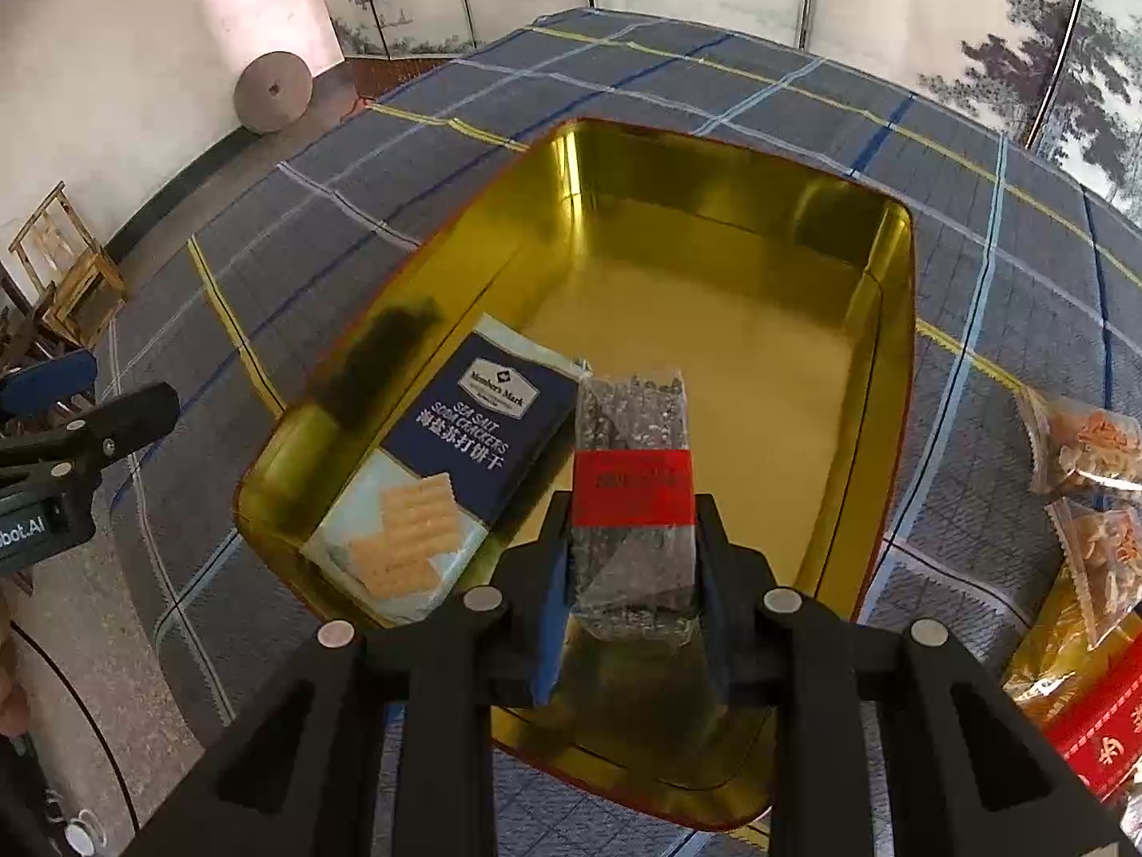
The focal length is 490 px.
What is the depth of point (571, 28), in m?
0.47
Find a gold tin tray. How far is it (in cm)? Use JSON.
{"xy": [628, 246], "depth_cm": 23.8}
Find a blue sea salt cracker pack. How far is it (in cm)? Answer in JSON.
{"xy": [397, 539], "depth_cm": 14.2}
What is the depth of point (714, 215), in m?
0.24
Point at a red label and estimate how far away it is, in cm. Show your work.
Position in the image: (619, 488)
Endpoints: (573, 489), (691, 488)
Size in the image = √((691 - 573)² + (489 - 488)²) = 118 px
Physical size ≈ 2.6 cm
Distance from the camera = focal length × physical size / size in the image = 490 × 2.6 / 118 = 10.8 cm
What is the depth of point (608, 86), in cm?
35.9
